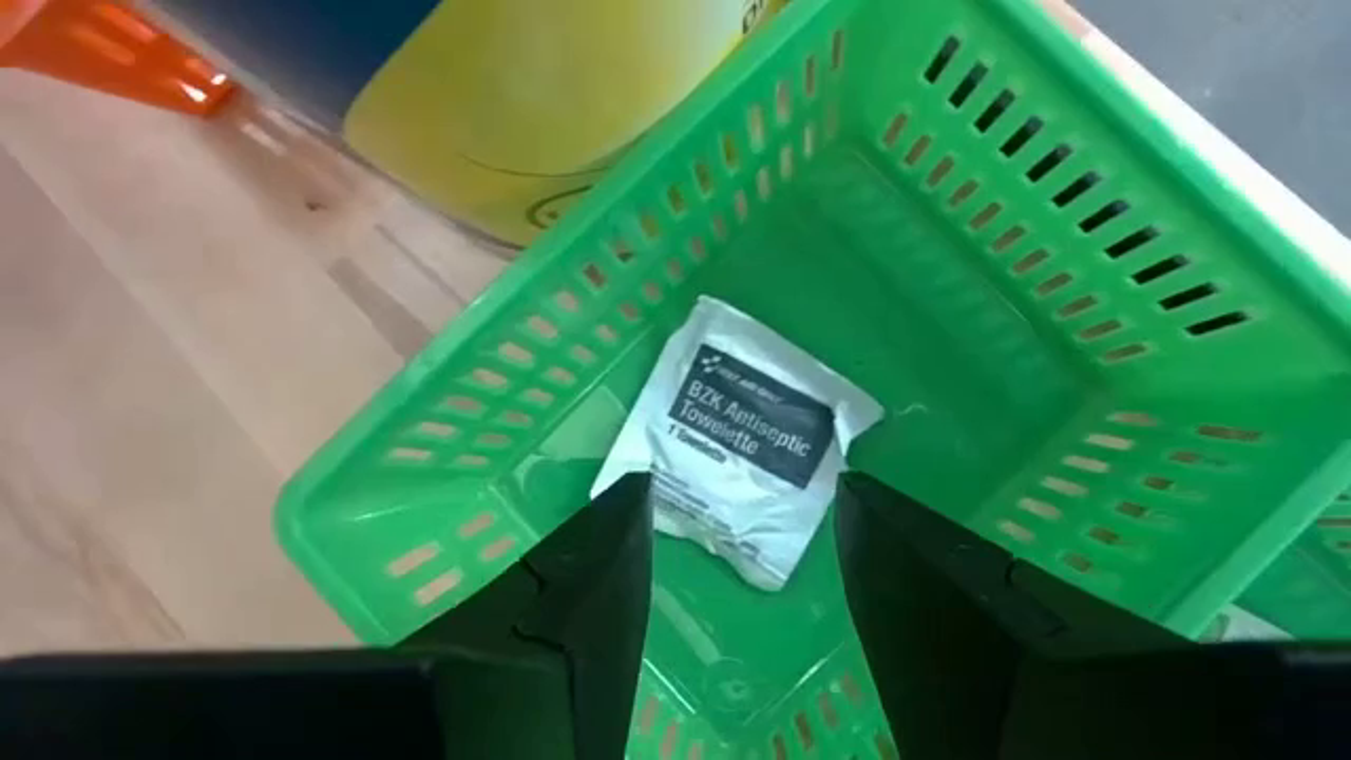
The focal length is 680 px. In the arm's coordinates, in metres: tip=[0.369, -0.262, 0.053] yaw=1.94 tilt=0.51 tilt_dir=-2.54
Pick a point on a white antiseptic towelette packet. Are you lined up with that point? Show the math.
White antiseptic towelette packet: pixel (733, 440)
Going straight down, the gripper lands at: (759, 490)
Offset right in the image: about -0.006 m
Offset up in the image: about 0.011 m
Image right, in the arm's axes = (cos(yaw), sin(yaw)) = (cos(1.94), sin(1.94)) = (-0.361, 0.933)
Image up, in the arm's axes = (-sin(yaw), cos(yaw)) = (-0.933, -0.361)
Move = offset right * image right + offset up * image up = -0.006 * (-0.361, 0.933) + 0.011 * (-0.933, -0.361) = (-0.008, -0.010) m
Goal = tip + move = (0.369, -0.262) + (-0.008, -0.010) = (0.361, -0.272) m
Length of the move = sqrt((-0.008)^2 + (-0.010)^2) = 0.013 m
Lined up (within 0.02 m)? 0.013 < 0.02, so yes
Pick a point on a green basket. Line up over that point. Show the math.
Green basket: pixel (993, 402)
Going straight down, the gripper lands at: (759, 490)
Offset right in the image: about 0.055 m
Offset up in the image: about 0.020 m
Image right, in the arm's axes = (cos(yaw), sin(yaw)) = (cos(1.94), sin(1.94)) = (-0.361, 0.933)
Image up, in the arm's axes = (-sin(yaw), cos(yaw)) = (-0.933, -0.361)
Move = offset right * image right + offset up * image up = 0.055 * (-0.361, 0.933) + 0.020 * (-0.933, -0.361) = (-0.039, 0.044) m
Goal = tip + move = (0.369, -0.262) + (-0.039, 0.044) = (0.330, -0.218) m
Length of the move = sqrt((-0.039)^2 + 0.044^2) = 0.059 m
Lined up to begin with (within 0.02 m)? 0.059 >= 0.02, so no
